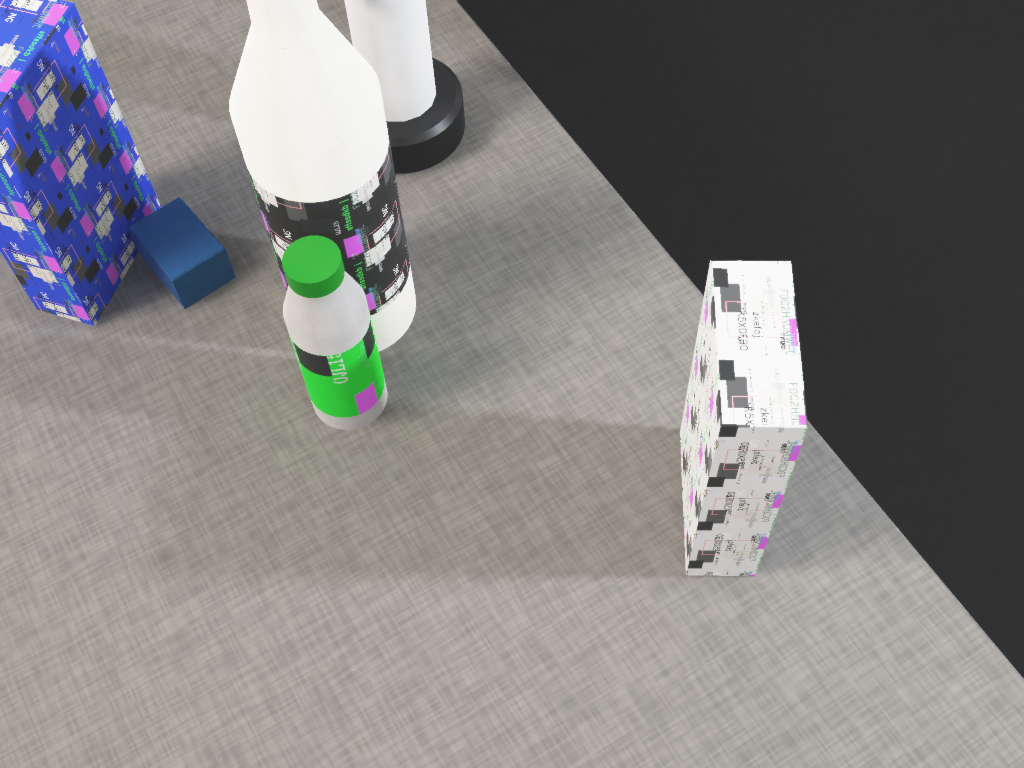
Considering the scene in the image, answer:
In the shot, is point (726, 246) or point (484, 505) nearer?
point (484, 505)

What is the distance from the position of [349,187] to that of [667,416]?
235 millimetres

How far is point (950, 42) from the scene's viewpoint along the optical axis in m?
1.93

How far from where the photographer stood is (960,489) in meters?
1.55

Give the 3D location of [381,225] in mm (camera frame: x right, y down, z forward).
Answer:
(-71, -86, 687)

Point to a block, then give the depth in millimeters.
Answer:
[182, 252], 779 millimeters

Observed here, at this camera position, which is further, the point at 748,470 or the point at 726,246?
the point at 726,246

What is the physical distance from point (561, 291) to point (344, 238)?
0.561 feet

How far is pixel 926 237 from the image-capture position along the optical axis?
68.75 inches

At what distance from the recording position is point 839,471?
2.379ft

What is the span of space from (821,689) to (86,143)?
0.51 meters

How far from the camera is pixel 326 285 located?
63.8 centimetres

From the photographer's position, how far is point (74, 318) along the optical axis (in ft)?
2.60

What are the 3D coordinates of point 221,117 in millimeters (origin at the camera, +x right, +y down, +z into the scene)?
(-201, -185, 878)

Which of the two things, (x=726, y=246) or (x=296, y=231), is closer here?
(x=296, y=231)

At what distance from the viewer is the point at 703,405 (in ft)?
2.02

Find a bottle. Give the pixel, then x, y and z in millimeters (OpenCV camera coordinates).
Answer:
(332,335), at (-94, -25, 664)

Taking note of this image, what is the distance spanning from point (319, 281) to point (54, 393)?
0.23m

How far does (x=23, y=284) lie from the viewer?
30.46 inches
